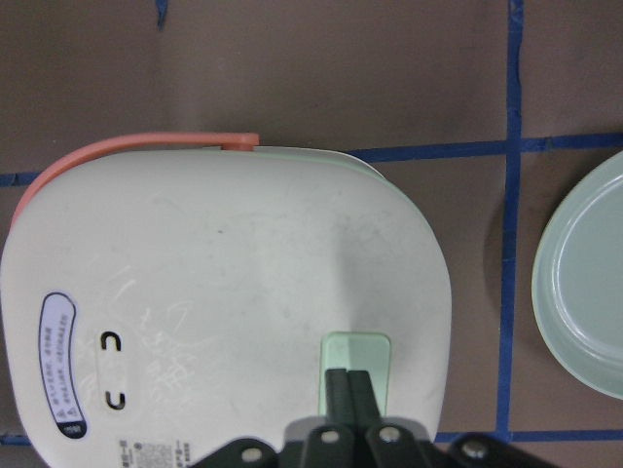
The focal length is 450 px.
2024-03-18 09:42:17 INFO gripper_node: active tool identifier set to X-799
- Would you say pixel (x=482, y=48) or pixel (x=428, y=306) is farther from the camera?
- Pixel (x=482, y=48).
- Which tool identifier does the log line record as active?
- The log line records the active tool identifier as X-799.
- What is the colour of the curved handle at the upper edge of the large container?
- Coral pink
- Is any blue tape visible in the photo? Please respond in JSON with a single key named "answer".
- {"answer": "yes"}
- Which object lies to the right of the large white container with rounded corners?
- A round, shallow dish lies to the right of the white container.
